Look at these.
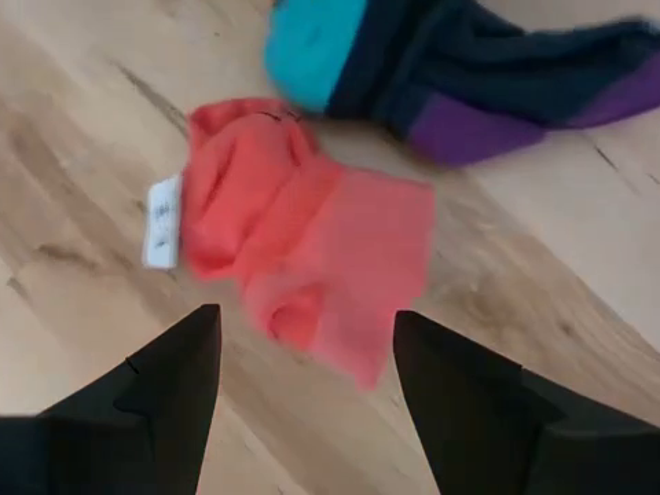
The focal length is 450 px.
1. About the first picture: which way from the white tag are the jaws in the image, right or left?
right
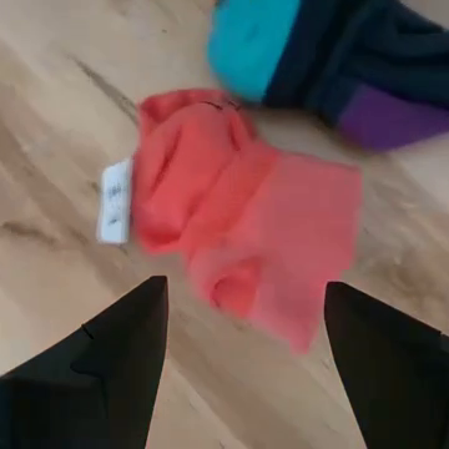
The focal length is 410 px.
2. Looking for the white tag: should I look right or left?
left
